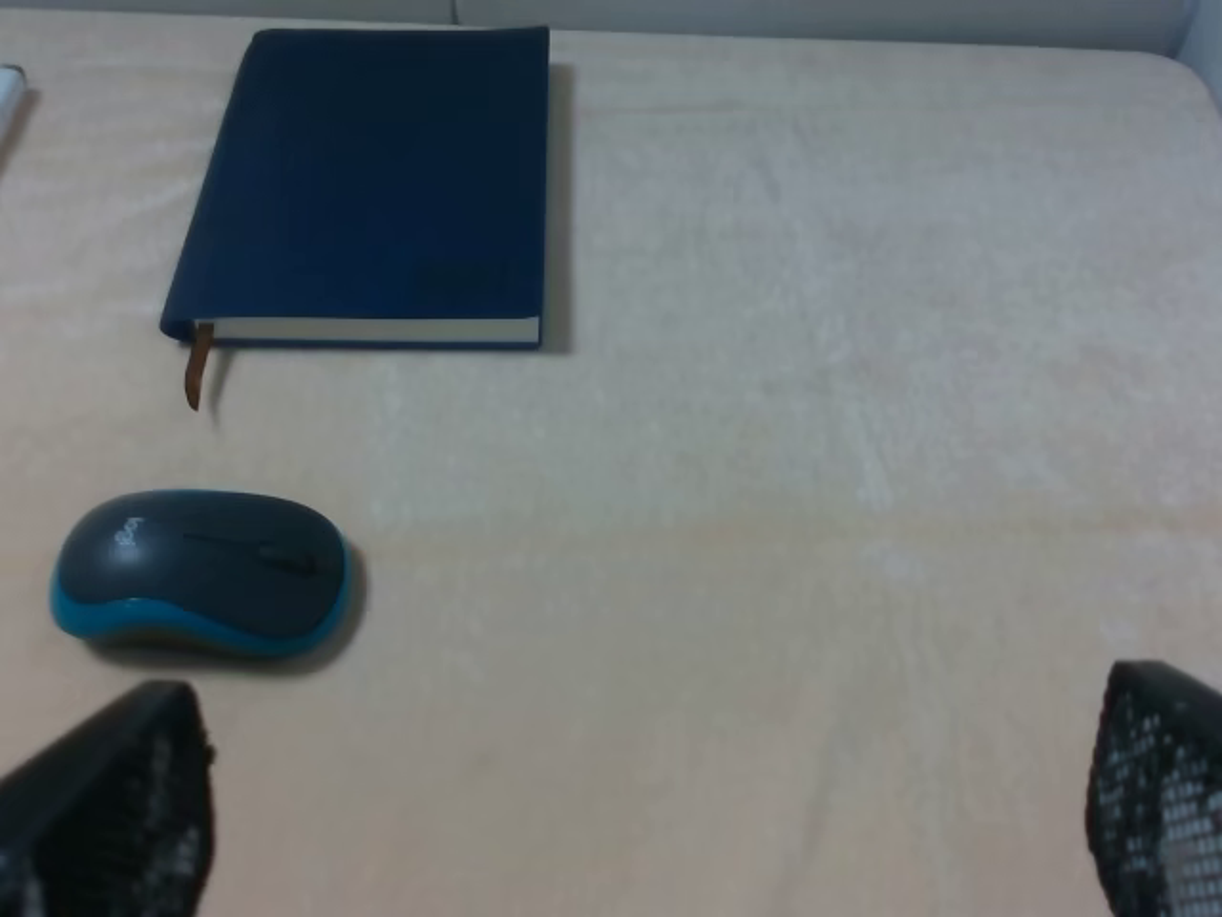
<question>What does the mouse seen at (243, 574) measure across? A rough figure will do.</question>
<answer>5 cm</answer>
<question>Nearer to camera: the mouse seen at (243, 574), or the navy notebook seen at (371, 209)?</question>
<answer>the mouse</answer>
